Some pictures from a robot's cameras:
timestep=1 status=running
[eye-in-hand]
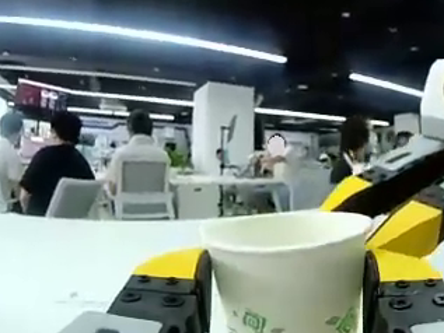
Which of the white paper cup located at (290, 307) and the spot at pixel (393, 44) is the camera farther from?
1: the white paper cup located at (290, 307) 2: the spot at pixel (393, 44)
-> 2
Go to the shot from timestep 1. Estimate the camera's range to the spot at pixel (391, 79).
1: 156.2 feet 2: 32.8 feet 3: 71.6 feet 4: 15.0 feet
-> 4
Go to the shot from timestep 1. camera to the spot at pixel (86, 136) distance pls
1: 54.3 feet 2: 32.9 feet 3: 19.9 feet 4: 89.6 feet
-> 3
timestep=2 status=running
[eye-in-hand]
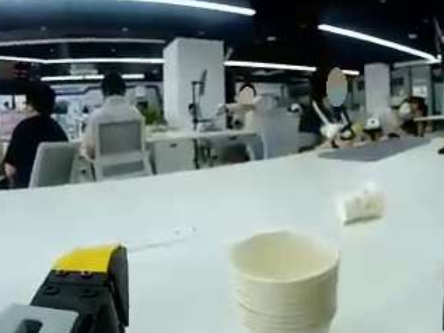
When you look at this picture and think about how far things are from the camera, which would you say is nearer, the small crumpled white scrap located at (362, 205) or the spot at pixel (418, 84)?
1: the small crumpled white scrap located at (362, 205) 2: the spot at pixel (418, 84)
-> 1
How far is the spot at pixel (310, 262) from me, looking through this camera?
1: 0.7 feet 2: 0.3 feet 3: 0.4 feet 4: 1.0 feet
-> 1
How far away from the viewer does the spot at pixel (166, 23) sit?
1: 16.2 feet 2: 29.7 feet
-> 1
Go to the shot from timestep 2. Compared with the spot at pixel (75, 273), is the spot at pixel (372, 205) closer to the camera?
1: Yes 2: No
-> 2
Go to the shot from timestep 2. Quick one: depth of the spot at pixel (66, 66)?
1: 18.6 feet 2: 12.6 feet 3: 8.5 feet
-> 1
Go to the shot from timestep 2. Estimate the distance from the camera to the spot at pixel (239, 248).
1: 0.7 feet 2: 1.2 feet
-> 1
